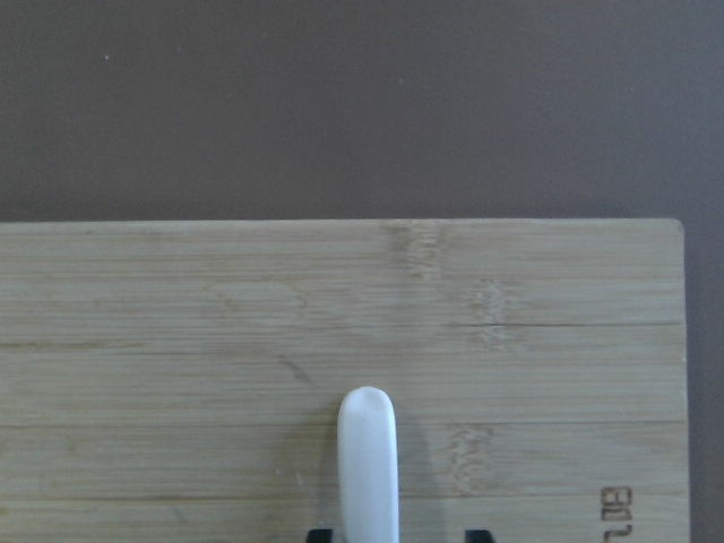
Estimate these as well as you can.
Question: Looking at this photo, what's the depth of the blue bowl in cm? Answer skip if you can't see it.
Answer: skip

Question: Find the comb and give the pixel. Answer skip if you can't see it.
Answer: skip

Question: camera to point (x=445, y=505) distance pls
[cm]
Answer: 16.1

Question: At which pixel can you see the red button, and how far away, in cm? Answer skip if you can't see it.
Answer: skip

Question: Can you measure the handle at (x=368, y=464) to point (x=88, y=396) in cm? Answer skip if you can't see it.
Answer: 8.9

